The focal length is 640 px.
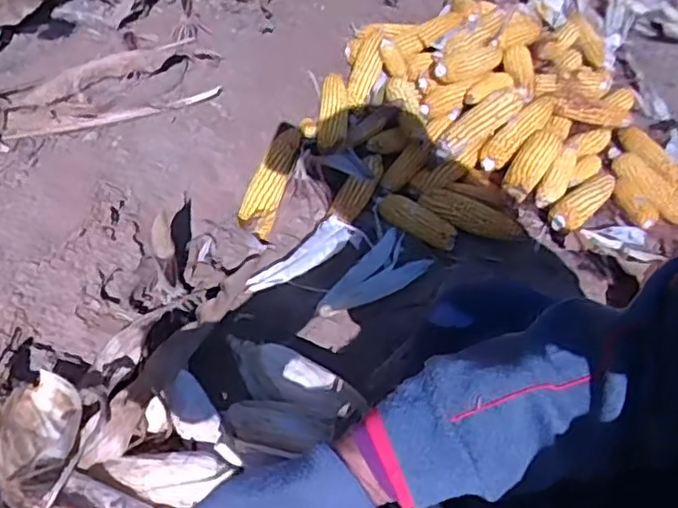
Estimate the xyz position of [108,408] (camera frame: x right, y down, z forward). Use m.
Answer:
(-0.251, 0.168, 0.699)

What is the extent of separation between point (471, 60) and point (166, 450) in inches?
35.10

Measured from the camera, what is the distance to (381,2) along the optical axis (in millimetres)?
1438

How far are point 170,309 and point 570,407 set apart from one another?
631mm

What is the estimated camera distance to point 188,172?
1.021 m

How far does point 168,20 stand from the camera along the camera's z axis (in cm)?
133.7

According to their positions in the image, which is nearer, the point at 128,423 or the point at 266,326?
the point at 128,423

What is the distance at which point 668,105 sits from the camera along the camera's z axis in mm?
1386

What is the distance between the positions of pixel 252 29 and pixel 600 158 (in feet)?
2.348

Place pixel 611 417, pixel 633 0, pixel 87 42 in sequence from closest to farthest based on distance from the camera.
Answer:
1. pixel 611 417
2. pixel 87 42
3. pixel 633 0

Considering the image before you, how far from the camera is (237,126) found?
42.78 inches

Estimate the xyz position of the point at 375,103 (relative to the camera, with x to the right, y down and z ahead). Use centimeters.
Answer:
(6.8, -28.1, 120.0)

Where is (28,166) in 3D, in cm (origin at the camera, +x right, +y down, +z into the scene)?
(-46.2, -13.0, 95.7)

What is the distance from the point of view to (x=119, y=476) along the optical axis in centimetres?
71.0

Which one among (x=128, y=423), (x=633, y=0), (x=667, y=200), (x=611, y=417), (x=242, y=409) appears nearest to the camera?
(x=611, y=417)

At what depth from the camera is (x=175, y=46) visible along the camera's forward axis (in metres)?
1.224

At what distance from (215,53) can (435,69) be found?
0.415 metres

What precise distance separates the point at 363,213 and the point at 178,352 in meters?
0.413

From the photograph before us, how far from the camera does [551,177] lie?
111.3cm

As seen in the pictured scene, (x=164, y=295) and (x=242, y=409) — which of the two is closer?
(x=242, y=409)

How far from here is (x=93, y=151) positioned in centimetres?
98.4

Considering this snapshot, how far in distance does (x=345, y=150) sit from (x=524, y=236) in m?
0.325

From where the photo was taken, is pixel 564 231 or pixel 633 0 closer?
pixel 564 231
